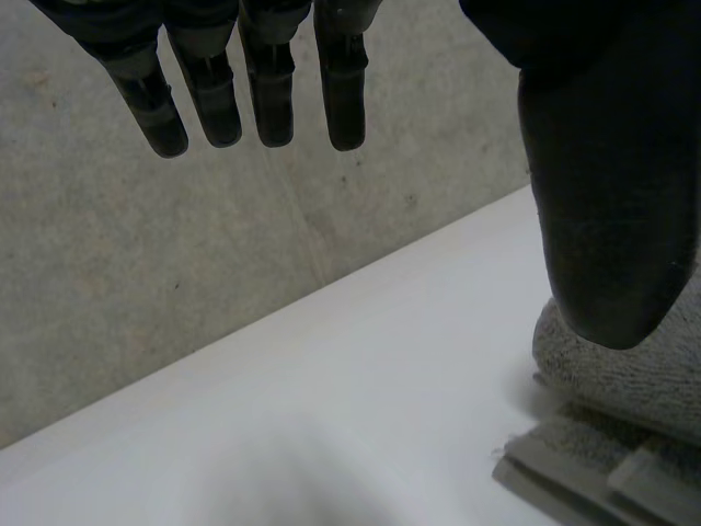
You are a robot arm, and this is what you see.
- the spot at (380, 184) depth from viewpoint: 0.752 m
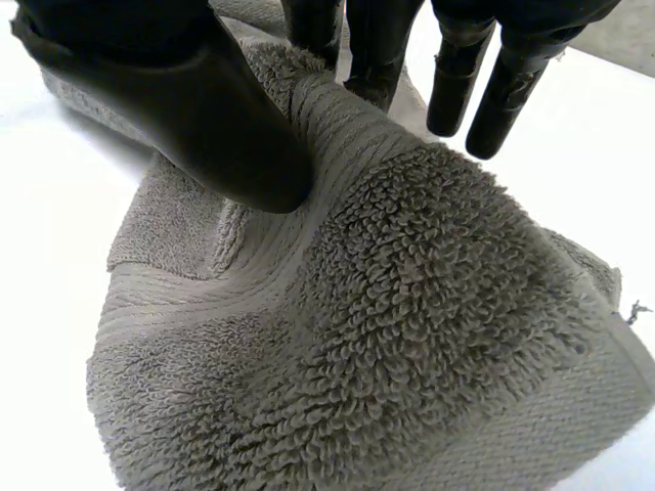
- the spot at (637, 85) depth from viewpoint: 0.518 m
